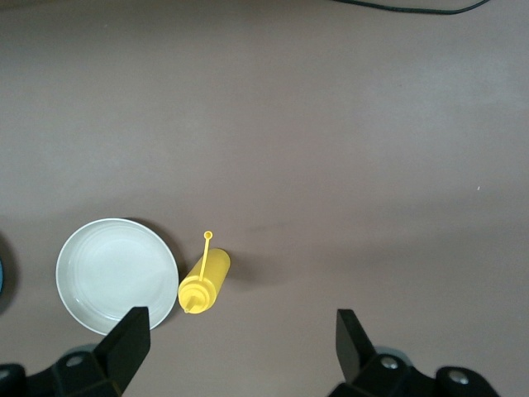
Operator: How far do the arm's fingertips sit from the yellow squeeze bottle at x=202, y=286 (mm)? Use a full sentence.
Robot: Right now, the yellow squeeze bottle at x=202, y=286 is 230 millimeters from the gripper tips.
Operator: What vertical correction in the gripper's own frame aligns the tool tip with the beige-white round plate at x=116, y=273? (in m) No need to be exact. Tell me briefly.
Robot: The gripper should go 0.10 meters down.
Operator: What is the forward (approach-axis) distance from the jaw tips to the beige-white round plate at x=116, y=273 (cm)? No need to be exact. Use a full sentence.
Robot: Along where the gripper points, the separation between its tips and the beige-white round plate at x=116, y=273 is 36 centimeters.
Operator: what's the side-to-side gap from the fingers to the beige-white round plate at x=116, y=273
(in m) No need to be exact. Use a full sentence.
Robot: Seen from the wrist camera, the beige-white round plate at x=116, y=273 is offset from the fingertips by 0.23 meters left.
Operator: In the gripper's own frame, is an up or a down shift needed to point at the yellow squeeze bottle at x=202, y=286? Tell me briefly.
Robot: Move down.
